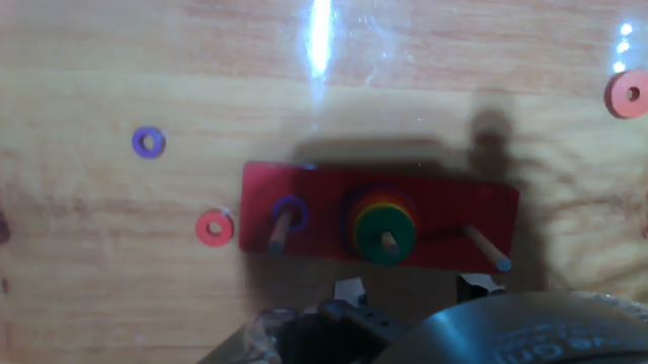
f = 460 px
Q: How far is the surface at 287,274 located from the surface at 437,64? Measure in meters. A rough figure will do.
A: 0.17 m
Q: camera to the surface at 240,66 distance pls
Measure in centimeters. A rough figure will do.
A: 29 cm
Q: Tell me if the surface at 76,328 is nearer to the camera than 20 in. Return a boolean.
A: true
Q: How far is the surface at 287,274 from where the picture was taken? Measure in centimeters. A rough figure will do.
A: 32 cm
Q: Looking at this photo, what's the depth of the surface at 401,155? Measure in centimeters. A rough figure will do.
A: 30 cm
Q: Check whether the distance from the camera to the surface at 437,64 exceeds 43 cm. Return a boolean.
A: false
